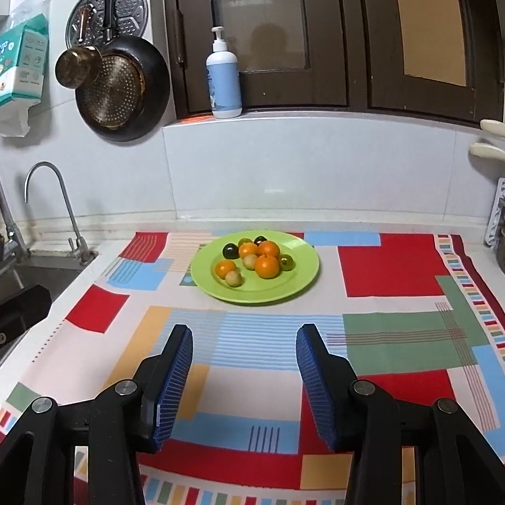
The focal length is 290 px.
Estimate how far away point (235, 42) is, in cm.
49.5
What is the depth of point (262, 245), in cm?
50.8
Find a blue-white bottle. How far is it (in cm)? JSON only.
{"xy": [222, 63], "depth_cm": 45.5}
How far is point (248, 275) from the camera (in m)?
0.494
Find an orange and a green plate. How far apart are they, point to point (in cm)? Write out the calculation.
Orange: at (225, 265), depth ≈ 48.2 cm
Green plate: at (254, 289), depth ≈ 45.7 cm
Gap in the image plane ≈ 5.9 cm
Depth gap = 48.2 − 45.7 = 2.5 cm
Total distance = √(gap in the image plane² + depth gap²) = √(5.9² + 2.5²) = 6.4 cm
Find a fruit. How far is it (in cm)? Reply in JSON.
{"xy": [267, 265], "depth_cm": 46.9}
